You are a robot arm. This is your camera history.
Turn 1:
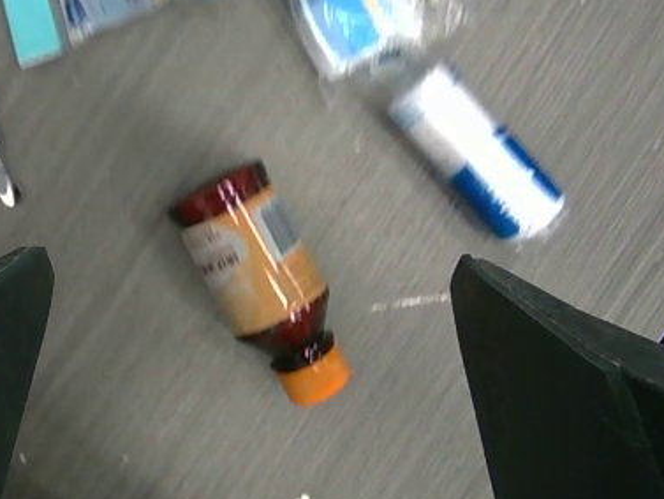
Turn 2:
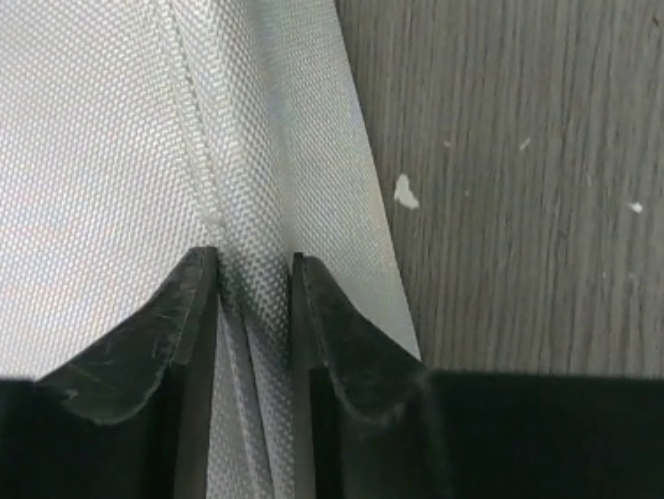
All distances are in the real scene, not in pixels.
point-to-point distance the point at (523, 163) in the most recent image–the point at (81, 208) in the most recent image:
12.2 centimeters
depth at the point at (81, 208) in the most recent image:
14.9 centimeters
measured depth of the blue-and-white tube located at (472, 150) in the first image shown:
29.2 centimeters
